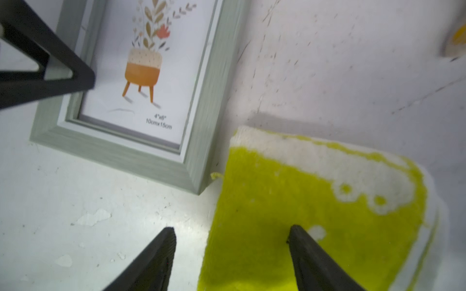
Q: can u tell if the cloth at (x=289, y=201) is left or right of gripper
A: right
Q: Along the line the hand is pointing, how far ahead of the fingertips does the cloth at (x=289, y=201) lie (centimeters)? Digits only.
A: 1.1
